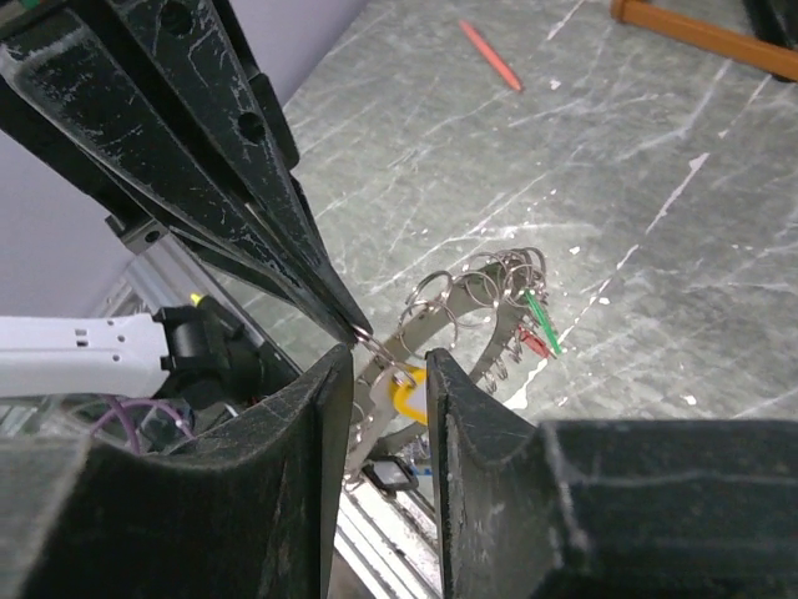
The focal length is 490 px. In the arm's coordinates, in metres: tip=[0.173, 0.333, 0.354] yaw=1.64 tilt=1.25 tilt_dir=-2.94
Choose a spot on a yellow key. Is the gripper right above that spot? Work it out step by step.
Yellow key: pixel (408, 394)
Spot straight below the gripper: (543, 429)
Gap right in the picture: about -0.014 m
Gap up in the picture: about -0.007 m (as if seen from straight overhead; perspective puts the point's pixel above the landing spot)
Picture right, in the arm's axes = (cos(yaw), sin(yaw)) = (cos(1.64), sin(1.64)) = (-0.069, 0.998)
Picture up, in the arm's axes = (-sin(yaw), cos(yaw)) = (-0.998, -0.069)
Move = gap right * picture right + gap up * picture up = -0.014 * (-0.069, 0.998) + (-0.007) * (-0.998, -0.069) = (0.008, -0.013) m
Target = tip + move = (0.173, 0.333) + (0.008, -0.013) = (0.181, 0.320) m
Length of the move = sqrt(0.008^2 + (-0.013)^2) = 0.015 m
Lined up (within 0.02 m)? 0.015 < 0.02, so yes
